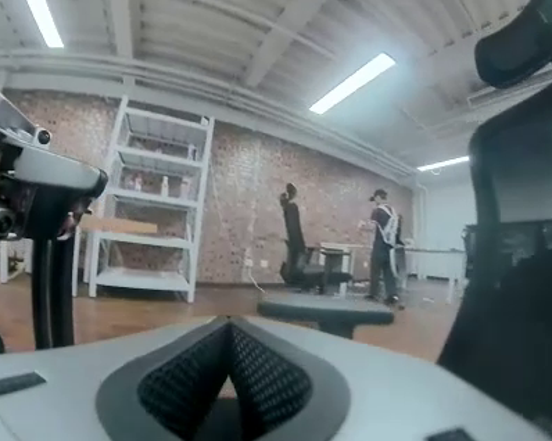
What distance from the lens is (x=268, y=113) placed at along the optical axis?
2809mm

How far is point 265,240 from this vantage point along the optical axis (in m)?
2.926

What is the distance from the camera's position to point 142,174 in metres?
2.116

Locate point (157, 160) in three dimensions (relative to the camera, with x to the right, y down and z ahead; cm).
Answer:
(-115.5, -60.1, 179.0)

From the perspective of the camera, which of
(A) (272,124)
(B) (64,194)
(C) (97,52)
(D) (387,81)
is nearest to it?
(B) (64,194)

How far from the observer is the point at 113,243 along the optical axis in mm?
1892

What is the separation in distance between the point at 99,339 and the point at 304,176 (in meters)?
3.219

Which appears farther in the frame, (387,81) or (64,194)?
(387,81)

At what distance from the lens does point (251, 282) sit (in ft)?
9.152

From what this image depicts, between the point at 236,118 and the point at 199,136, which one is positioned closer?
the point at 199,136

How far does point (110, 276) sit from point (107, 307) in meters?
0.391

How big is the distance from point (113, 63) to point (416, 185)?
6274mm

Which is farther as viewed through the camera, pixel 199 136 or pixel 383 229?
pixel 383 229

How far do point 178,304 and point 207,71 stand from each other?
113.85 inches

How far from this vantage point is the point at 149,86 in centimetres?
212.4

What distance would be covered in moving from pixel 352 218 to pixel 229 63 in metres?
3.230

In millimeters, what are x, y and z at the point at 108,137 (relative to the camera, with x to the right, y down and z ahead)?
(-1947, -991, 1868)

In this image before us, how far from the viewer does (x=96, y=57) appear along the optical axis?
1357 mm

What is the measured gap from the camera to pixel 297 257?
1699 mm

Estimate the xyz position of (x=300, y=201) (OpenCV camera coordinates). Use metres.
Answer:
(0.380, -0.288, 3.276)

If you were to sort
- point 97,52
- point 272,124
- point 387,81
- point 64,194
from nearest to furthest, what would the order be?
point 64,194
point 97,52
point 387,81
point 272,124

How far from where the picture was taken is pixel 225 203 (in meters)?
2.659

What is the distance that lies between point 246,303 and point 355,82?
8.282 ft
